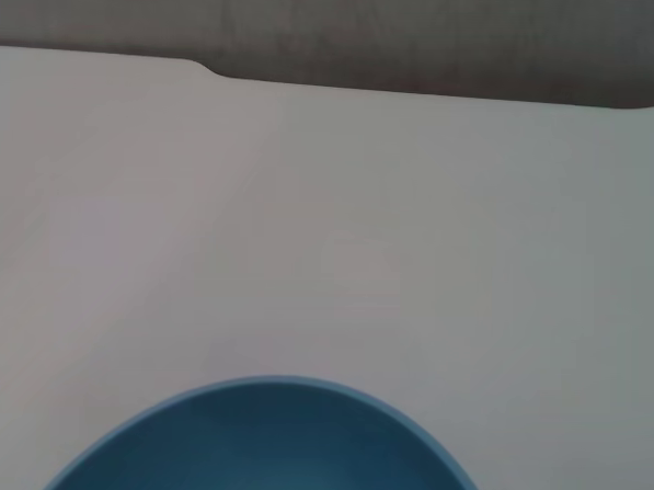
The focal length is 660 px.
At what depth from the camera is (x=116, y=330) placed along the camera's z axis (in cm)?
37.0

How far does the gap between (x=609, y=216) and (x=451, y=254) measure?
3.75 inches

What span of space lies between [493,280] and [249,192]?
0.585 ft

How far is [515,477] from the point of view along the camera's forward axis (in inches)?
10.92

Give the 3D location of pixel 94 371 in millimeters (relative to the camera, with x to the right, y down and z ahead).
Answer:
(-121, 66, 351)

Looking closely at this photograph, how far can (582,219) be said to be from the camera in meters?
0.388

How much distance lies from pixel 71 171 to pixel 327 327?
258mm

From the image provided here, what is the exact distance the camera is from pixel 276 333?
35.3 cm

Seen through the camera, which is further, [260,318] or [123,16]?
[123,16]

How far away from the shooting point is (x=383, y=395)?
0.316 m

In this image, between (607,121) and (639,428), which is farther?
(607,121)

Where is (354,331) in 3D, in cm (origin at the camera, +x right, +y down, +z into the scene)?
(1.4, 4.6, 34.7)

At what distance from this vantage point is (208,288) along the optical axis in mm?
386

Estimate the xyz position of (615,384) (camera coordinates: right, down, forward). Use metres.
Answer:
(0.132, 0.064, 0.305)

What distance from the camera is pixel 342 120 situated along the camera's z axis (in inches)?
19.83

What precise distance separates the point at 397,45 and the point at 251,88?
126 millimetres

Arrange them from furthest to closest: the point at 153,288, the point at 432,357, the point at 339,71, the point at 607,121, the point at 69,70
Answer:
the point at 69,70 > the point at 339,71 > the point at 607,121 > the point at 153,288 > the point at 432,357

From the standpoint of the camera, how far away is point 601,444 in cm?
28.3

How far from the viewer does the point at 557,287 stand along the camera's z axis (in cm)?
35.2

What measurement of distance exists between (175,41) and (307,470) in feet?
1.517

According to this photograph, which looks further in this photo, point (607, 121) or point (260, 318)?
point (607, 121)

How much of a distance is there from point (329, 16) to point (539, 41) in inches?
6.50

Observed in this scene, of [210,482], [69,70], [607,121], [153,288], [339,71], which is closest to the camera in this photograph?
[210,482]
